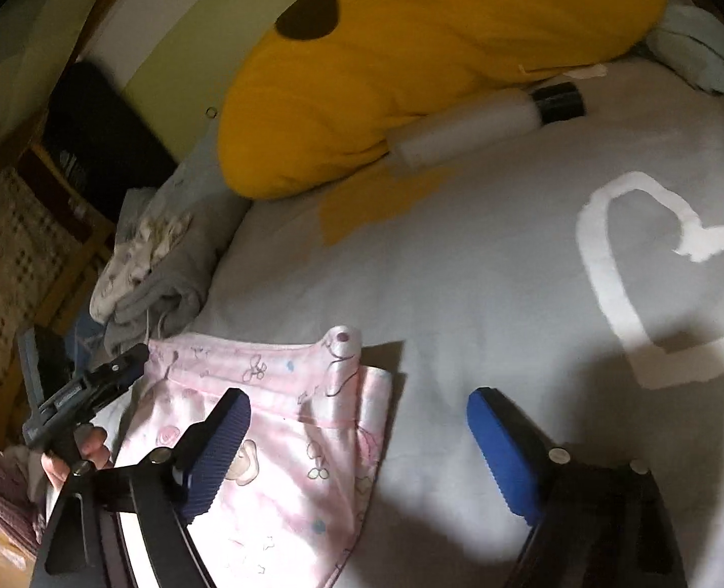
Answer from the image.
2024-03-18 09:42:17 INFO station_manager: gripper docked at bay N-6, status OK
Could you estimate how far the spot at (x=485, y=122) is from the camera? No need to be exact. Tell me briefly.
210 mm.
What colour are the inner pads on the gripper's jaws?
The inner pads on the gripper's jaws are blue.
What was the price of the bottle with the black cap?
The photo does not show the price of the bottle, so it cannot be determined.
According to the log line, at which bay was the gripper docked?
Bay N-6
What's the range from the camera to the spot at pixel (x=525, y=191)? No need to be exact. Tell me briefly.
154 mm or so.
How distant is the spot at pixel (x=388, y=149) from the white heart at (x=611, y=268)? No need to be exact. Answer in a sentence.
It comes to 230 mm.
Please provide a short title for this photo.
Robotic Gripper Above Fabric on a Bed
